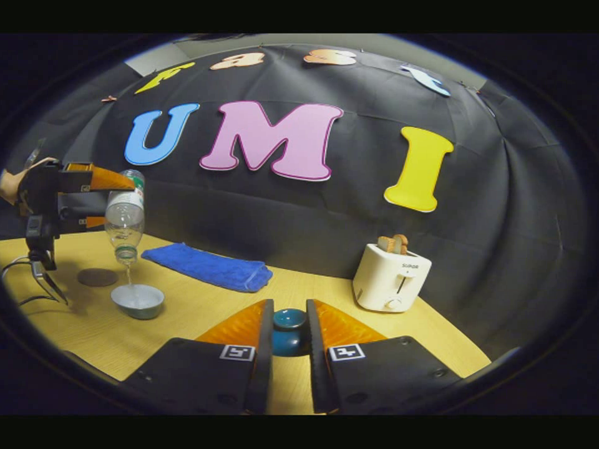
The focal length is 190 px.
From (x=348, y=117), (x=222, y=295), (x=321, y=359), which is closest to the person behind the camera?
(x=321, y=359)

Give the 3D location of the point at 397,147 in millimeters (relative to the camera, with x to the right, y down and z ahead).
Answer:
(276, -251, 427)

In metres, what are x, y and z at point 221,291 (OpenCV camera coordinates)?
(-0.159, 0.153, 0.339)

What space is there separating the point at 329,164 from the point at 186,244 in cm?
52.8

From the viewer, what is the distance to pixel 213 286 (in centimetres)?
35.0

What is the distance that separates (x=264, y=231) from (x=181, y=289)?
288mm

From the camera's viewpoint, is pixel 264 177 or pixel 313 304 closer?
pixel 313 304

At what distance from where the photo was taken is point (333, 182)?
472 mm

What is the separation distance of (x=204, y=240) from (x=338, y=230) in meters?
0.405

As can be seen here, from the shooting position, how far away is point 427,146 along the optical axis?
1.326 ft

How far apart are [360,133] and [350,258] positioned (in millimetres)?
403

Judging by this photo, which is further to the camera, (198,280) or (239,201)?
(239,201)

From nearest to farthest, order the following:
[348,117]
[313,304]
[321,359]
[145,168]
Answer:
[321,359] < [313,304] < [348,117] < [145,168]

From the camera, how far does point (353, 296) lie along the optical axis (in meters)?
0.426

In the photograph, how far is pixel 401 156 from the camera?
0.432 meters

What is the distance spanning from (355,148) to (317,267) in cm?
39.5

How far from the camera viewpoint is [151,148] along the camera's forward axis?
1.469ft

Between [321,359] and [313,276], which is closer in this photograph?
[321,359]

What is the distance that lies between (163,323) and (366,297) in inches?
15.28

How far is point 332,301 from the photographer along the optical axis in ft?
1.262

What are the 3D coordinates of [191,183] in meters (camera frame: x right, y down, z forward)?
(-0.325, -0.152, 0.495)

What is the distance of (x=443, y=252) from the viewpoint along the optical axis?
46.8 centimetres

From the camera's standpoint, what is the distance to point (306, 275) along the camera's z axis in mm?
519
